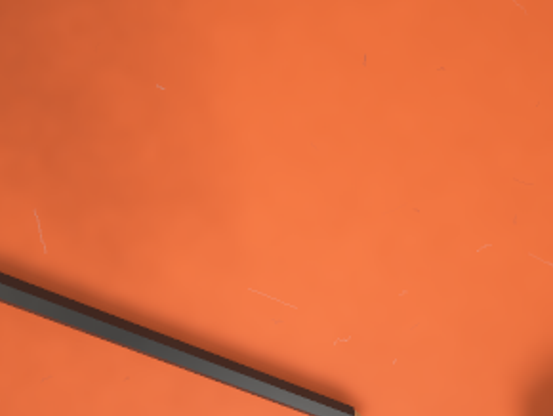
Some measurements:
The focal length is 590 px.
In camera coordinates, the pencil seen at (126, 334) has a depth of 16.5 cm.
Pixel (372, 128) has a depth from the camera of 18.5 cm.
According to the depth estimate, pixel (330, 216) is 18.5 cm from the camera.
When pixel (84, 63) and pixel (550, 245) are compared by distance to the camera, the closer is pixel (84, 63).
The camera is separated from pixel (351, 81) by 18.2 cm.
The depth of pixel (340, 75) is 18.2 cm.
